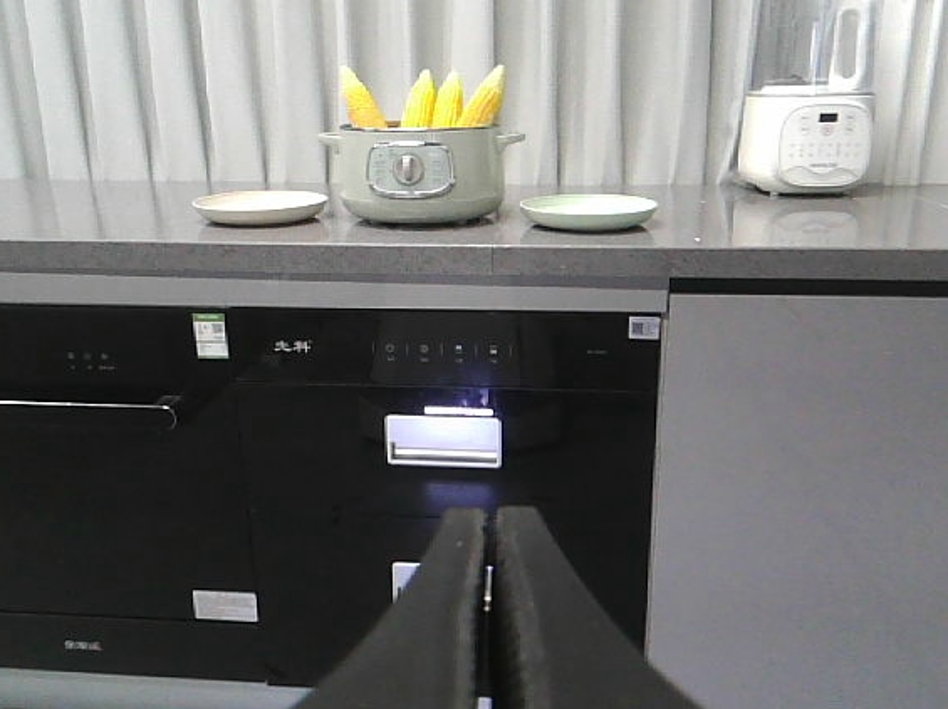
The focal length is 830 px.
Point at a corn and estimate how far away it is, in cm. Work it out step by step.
Pixel: (480, 113)
Endpoints: (472, 127), (502, 67)
Size in pixels = sqrt((502 - 472)**2 + (127 - 67)**2) = 67 px
True size ~ 9.4 cm
Depth = focal length * true size / size in pixels = 830 * 9.4 / 67 = 116.4 cm
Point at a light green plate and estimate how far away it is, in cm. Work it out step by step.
Pixel: (572, 213)
Endpoints: (524, 212), (653, 212)
Size in pixels = 653 - 524 = 129 px
True size ~ 17.6 cm
Depth = focal length * true size / size in pixels = 830 * 17.6 / 129 = 113.2 cm
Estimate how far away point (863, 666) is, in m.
1.223
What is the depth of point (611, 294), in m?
1.073
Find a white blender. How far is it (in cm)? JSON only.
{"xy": [807, 104], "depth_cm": 136.6}
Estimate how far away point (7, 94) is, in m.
1.716
